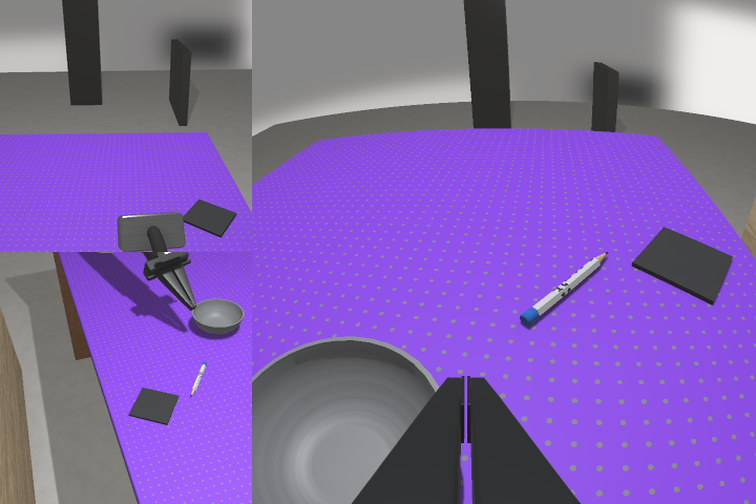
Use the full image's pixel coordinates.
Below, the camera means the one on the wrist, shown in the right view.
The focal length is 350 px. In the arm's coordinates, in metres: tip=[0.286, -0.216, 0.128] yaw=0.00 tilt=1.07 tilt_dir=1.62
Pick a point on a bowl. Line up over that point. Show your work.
Bowl: pixel (320, 421)
Going straight down, the gripper lands at: (479, 468)
Offset right in the picture ~ -0.101 m
Offset up in the picture ~ 0.025 m
Picture right, in the arm's axes = (cos(yaw), sin(yaw)) = (cos(0.00), sin(0.00)) = (1.000, 0.000)
Picture up, in the arm's axes = (-sin(yaw), cos(yaw)) = (0.000, 1.000)
Move = offset right * picture right + offset up * picture up = -0.101 * (1.000, 0.000) + 0.025 * (0.000, 1.000) = (-0.101, 0.025) m
New position = tip + move = (0.286, -0.216) + (-0.101, 0.025) = (0.185, -0.191) m
Distance to move = sqrt((-0.101)**2 + 0.025**2) = 0.104 m
Lined up already (within 0.02 m)? 0.104 >= 0.02, so no
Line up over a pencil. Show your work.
Pencil: pixel (561, 291)
Going straight down, the gripper lands at: (479, 468)
Offset right in the picture ~ 0.068 m
Offset up in the picture ~ 0.133 m
Picture right, in the arm's axes = (cos(yaw), sin(yaw)) = (cos(0.00), sin(0.00)) = (1.000, 0.000)
Picture up, in the arm's axes = (-sin(yaw), cos(yaw)) = (0.000, 1.000)
Move = offset right * picture right + offset up * picture up = 0.068 * (1.000, 0.000) + 0.133 * (0.000, 1.000) = (0.068, 0.133) m
New position = tip + move = (0.286, -0.216) + (0.068, 0.133) = (0.354, -0.083) m
Distance to move = sqrt(0.068**2 + 0.133**2) = 0.149 m
Lined up already (within 0.02 m)? 0.149 >= 0.02, so no
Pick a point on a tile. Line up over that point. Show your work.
Tile: pixel (684, 264)
Going straight down, the gripper lands at: (479, 468)
Offset right in the picture ~ 0.199 m
Offset up in the picture ~ 0.159 m
Picture right, in the arm's axes = (cos(yaw), sin(yaw)) = (cos(0.00), sin(0.00)) = (1.000, 0.000)
Picture up, in the arm's axes = (-sin(yaw), cos(yaw)) = (0.000, 1.000)
Move = offset right * picture right + offset up * picture up = 0.199 * (1.000, 0.000) + 0.159 * (0.000, 1.000) = (0.199, 0.159) m
New position = tip + move = (0.286, -0.216) + (0.199, 0.159) = (0.485, -0.057) m
Distance to move = sqrt(0.199**2 + 0.159**2) = 0.255 m
Lined up already (within 0.02 m)? 0.255 >= 0.02, so no
